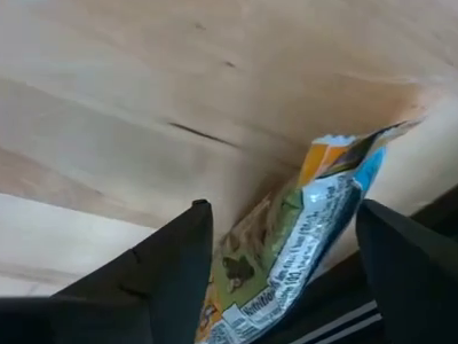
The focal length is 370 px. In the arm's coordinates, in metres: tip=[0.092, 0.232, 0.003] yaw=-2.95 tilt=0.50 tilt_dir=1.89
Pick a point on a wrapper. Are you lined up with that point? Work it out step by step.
Wrapper: at (294, 243)
Going straight down, the gripper lands at: (293, 219)
Gap right in the picture ≈ -0.002 m
Gap up in the picture ≈ 0.007 m (measured in the arm's xy plane; from this camera angle, the point appears below the landing spot)
Picture right, in the arm's axes = (cos(yaw), sin(yaw)) = (cos(-2.95), sin(-2.95)) = (-0.982, -0.190)
Picture up, in the arm's axes = (-sin(yaw), cos(yaw)) = (0.190, -0.982)
Move = gap right × picture right + gap up × picture up = -0.002 × (-0.982, -0.190) + 0.007 × (0.190, -0.982) = (0.003, -0.006) m
Target = tip + move = (0.092, 0.232) + (0.003, -0.006) = (0.095, 0.226) m
Length of the move = √(0.003² + (-0.006)²) = 0.007 m
Lined up (within 0.02 m)? 0.007 < 0.02, so yes
